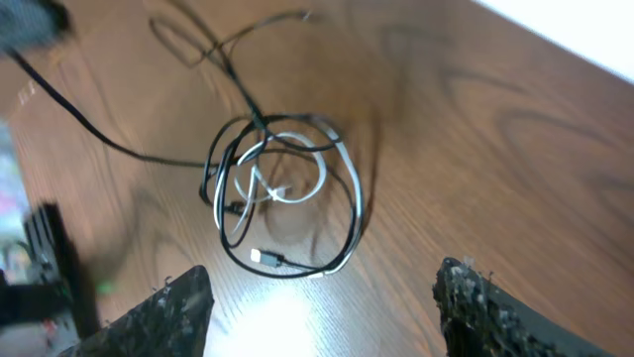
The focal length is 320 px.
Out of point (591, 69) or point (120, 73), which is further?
point (120, 73)

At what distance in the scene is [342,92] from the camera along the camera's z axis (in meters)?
0.456

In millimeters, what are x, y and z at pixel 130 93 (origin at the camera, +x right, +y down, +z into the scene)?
(-363, -164, 630)

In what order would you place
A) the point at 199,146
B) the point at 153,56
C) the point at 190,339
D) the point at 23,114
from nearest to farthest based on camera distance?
1. the point at 190,339
2. the point at 199,146
3. the point at 153,56
4. the point at 23,114

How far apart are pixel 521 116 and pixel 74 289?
695 mm

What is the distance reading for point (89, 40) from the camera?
0.743 metres

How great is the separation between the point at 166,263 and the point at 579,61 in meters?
0.595

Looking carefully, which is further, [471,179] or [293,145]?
[293,145]

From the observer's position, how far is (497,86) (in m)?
0.380

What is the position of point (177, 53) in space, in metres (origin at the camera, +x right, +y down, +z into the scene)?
(-0.261, -0.237, 0.613)

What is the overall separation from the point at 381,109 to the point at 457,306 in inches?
14.62

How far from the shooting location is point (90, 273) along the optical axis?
0.539 meters

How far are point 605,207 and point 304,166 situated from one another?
330 millimetres

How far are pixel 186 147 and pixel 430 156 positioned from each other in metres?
0.383

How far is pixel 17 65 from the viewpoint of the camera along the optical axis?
0.740 m

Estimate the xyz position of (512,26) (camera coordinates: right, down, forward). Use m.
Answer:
(0.246, -0.186, 0.394)

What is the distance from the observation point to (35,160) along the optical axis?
0.689 m

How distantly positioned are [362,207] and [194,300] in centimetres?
33.0

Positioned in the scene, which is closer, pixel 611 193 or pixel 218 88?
pixel 611 193

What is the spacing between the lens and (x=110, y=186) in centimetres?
57.9

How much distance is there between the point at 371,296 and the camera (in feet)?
1.206

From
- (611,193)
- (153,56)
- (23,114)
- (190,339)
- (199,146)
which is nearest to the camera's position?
(190,339)

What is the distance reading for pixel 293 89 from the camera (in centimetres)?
48.8
